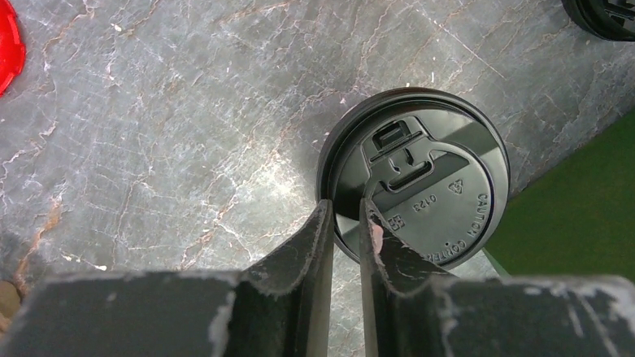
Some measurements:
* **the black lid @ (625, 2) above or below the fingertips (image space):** above
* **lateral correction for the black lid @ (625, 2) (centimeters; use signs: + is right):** 18.5
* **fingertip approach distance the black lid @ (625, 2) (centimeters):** 14.7
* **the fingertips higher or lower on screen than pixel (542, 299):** higher
